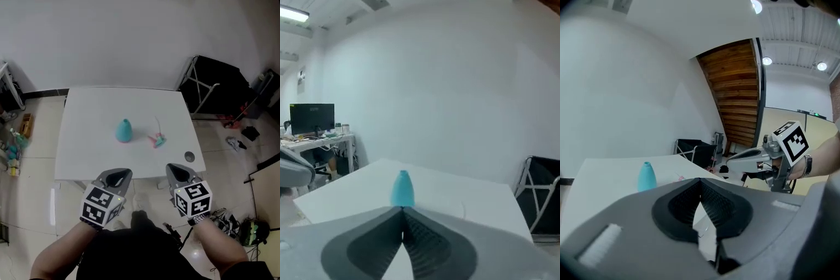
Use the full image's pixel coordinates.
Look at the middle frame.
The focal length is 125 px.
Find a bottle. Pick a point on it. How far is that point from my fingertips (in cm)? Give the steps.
Where the fingertips would meet: at (395, 201), depth ~ 10.7 cm
Bottle: at (402, 188), depth ~ 36.0 cm
Forward = object depth - fingertip depth = 36.0 - 10.7 = 25.3 cm
Right of the fingertips ~ 0.3 cm
Down from the fingertips ~ 8.4 cm
Straight-line distance = sqrt(forward**2 + right**2 + down**2) = sqrt(25.3**2 + 0.3**2 + 8.4**2) = 26.7 cm
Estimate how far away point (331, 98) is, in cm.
207.3
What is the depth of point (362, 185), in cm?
54.2
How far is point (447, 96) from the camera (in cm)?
122.8
